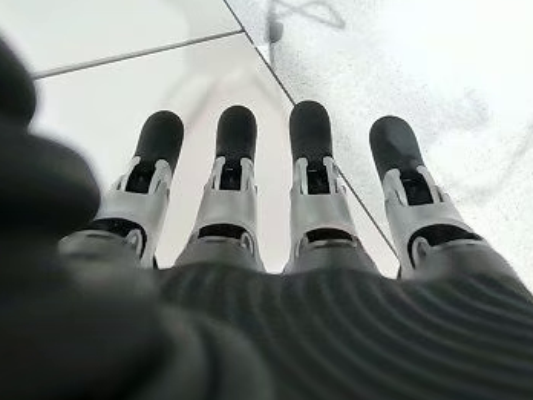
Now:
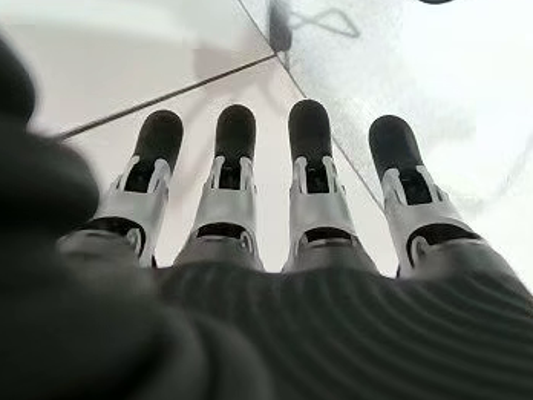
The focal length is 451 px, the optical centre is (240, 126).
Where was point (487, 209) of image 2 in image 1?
[456, 186]
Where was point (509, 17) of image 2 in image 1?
out of view
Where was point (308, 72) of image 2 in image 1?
[279, 51]
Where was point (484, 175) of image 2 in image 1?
[449, 152]
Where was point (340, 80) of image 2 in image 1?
[311, 58]
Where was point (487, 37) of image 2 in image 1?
[453, 16]
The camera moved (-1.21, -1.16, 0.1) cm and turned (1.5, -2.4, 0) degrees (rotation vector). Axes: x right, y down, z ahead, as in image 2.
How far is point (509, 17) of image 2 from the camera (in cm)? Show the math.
In image 1: out of view, so can't triangulate
Estimated depth ~ 47.8 cm
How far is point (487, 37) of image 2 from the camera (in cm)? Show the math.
In image 1: (453, 16)
Lens distortion: small
Without the rotation = (453, 16) rotated by (-1.5, 2.4, 0) degrees = (475, 26)
Shift in x = 475 - 487 = -12 px
Pixels from centre = 475 - 240 = 235 px
Depth = (focal length * move right - pixels from centre * move ahead) / shift = (451 * (-1.21) - 235 * 0.1) / (-12) = (-545.71 - 23.5) / (-12) = -569.21 / (-12) = 47.4 cm
